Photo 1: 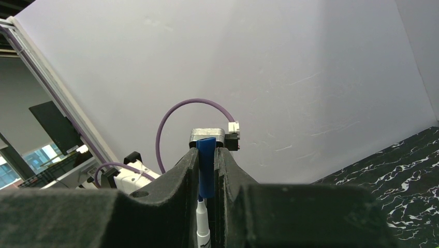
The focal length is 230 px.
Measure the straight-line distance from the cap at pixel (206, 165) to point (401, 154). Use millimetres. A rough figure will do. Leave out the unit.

749

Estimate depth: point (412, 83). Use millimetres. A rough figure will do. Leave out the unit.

696

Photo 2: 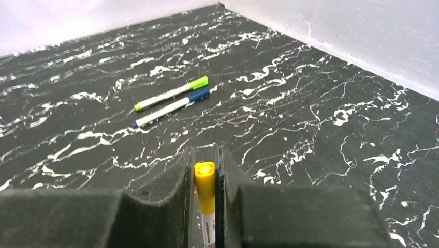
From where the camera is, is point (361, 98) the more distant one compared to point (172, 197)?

yes

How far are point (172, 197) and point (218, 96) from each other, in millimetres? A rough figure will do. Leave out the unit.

337

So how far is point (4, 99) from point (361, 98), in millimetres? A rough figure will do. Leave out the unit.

625

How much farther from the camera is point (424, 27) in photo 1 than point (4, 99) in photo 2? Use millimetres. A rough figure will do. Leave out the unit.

221

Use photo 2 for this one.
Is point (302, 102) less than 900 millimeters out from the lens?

yes

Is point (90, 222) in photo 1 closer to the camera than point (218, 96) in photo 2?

yes

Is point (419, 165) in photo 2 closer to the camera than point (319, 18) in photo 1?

yes

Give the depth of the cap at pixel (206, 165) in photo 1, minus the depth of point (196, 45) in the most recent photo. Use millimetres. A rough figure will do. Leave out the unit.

-385

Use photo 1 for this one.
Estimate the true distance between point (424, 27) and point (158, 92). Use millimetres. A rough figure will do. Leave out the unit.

783

